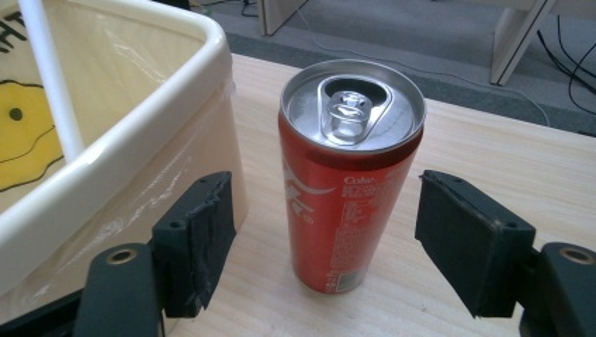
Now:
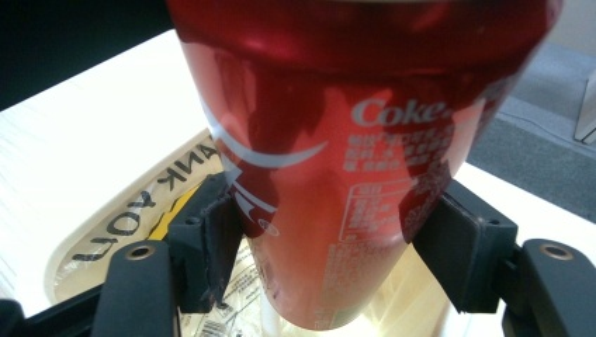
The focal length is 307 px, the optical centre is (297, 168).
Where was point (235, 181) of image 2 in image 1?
on the gripper
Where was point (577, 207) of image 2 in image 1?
hidden
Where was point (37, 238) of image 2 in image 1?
out of view
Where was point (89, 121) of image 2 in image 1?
out of view
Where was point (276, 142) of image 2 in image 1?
on the gripper
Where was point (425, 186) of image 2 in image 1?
on the gripper
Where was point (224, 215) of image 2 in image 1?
on the gripper
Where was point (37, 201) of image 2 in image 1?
out of view
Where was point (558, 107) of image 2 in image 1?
[474, 58]
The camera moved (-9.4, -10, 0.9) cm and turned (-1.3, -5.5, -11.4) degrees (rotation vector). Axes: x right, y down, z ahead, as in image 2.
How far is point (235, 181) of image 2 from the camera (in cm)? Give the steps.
Same point in image 1: it moves with the camera, so can't triangulate
Depth by eye ≈ 6.8 cm
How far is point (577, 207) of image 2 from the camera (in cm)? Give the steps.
Same point in image 1: hidden, so can't triangulate
Depth by eye ≈ 110.1 cm
